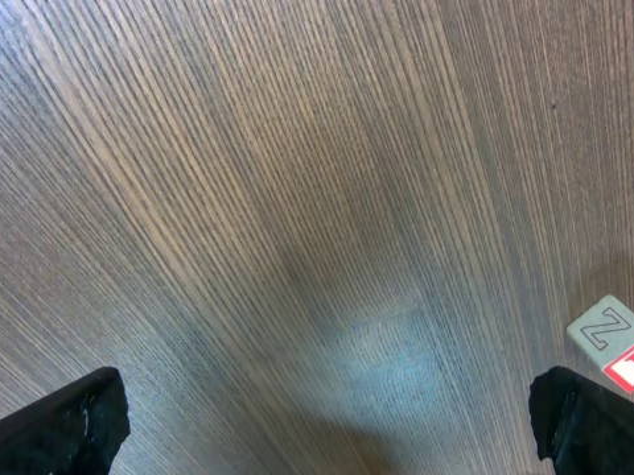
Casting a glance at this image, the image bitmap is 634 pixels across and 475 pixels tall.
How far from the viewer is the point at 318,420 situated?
0.773ft

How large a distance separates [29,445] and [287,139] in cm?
12.2

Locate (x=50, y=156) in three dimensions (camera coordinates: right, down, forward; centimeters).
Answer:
(-9.6, -2.9, 15.9)

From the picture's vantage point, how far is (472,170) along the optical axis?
17.5 cm

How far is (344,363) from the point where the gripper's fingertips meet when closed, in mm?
127

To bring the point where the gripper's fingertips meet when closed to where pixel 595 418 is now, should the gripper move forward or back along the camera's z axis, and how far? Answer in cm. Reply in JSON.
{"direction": "back", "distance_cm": 2.1}

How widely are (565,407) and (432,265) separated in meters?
0.113

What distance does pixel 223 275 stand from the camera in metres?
0.188

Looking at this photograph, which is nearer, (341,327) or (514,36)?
(514,36)

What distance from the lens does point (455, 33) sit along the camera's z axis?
0.491ft

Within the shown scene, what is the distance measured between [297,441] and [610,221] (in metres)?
0.199

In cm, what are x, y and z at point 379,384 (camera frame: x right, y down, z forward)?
(3.4, 7.9, 22.7)

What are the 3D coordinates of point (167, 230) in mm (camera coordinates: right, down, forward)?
(-60, -3, 177)

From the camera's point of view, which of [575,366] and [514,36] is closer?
[514,36]

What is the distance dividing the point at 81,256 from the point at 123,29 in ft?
0.296

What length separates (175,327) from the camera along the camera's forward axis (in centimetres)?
19.9

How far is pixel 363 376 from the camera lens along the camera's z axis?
22.4 cm

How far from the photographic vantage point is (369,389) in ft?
0.748

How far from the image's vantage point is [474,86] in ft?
0.520

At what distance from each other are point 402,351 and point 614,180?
0.127m

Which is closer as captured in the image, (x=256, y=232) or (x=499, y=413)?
(x=256, y=232)

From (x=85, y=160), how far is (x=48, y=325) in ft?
0.267

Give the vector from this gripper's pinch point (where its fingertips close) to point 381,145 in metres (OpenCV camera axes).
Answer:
(0.021, -0.070, 0.072)

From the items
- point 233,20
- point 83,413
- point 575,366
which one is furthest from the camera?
point 575,366

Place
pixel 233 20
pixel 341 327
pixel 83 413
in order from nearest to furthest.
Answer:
pixel 83 413, pixel 233 20, pixel 341 327

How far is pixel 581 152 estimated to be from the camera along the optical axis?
0.572 feet

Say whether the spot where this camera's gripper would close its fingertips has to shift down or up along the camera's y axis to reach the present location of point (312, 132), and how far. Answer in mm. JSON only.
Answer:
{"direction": "up", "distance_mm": 74}
